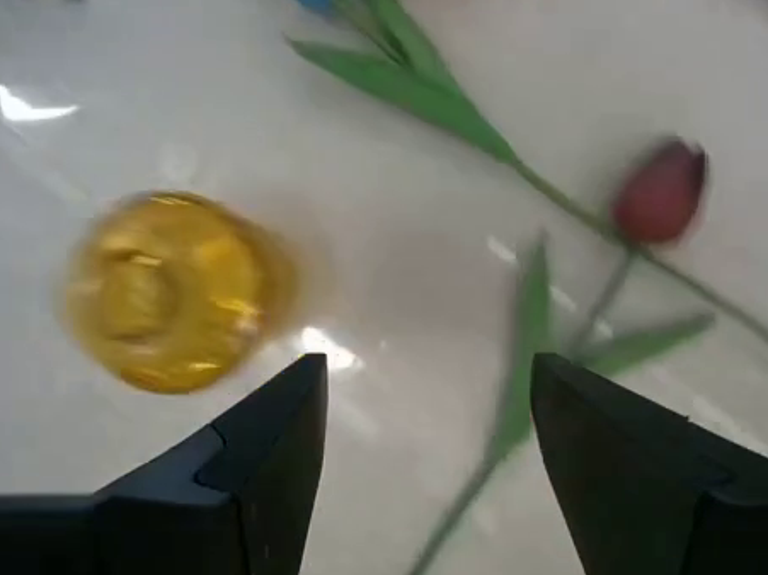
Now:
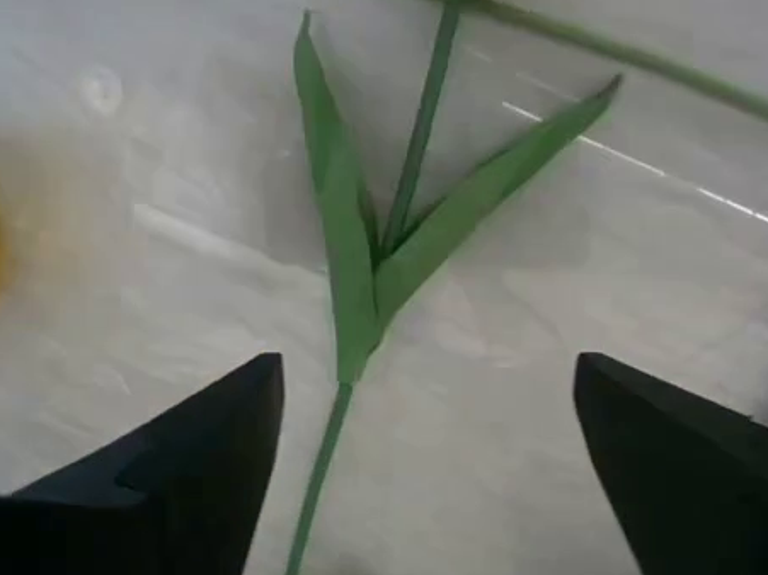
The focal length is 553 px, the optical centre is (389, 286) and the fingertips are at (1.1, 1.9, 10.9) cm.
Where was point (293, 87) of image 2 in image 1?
[523, 274]
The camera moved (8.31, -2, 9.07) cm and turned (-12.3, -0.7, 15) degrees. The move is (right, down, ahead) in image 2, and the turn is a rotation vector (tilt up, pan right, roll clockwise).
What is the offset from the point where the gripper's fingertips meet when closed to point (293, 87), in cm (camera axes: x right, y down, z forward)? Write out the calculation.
Same point in image 1: (523, 274)
Lens distortion: small
Without the rotation = (523, 274) rotated by (12.3, 0.7, -15) degrees = (511, 117)
Parallax in x = 511 - 293 = 218 px
Pixels from centre = 511 - 389 = 122 px
Depth = (focal length * move right - pixels from centre * move ahead) / parallax = (553 * 8.31 - 122 * 9.07) / 218 = (4595.43 - 1106.54) / 218 = 3488.89 / 218 = 16.0 cm
Right of the camera = (x - centre x) * depth / focal length = (293 - 389) * 16.0 / 553 = -2.8 cm
Down from the camera = (y - centre y) * depth / focal length = (87 - 286) * 16.0 / 553 = -5.8 cm
From the fingertips = (right, down, depth) - fingertips = (-2.8, -5.8, 16.0) - (1.1, 1.9, 10.9) = (-3.9, -7.7, 5.1) cm
Is that point where the fingertips would close? no
